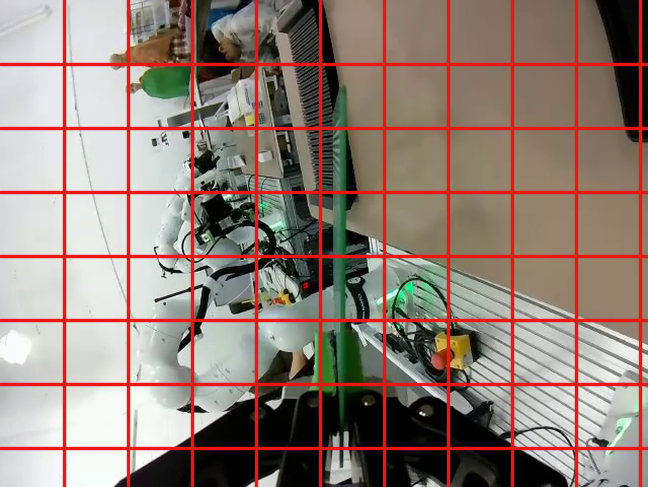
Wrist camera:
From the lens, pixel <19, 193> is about 3.8 metres away.
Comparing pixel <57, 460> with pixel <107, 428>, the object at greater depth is pixel <107, 428>.
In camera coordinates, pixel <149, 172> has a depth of 4.8 metres.
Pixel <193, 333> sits 0.9 metres from the camera.
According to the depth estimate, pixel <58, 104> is 3.9 metres from the camera.
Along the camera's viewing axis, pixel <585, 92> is 0.3 metres out.
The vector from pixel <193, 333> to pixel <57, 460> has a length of 3.7 metres.
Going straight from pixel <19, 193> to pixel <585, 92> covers 5.9 metres.
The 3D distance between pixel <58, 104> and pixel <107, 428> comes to 4.4 metres.
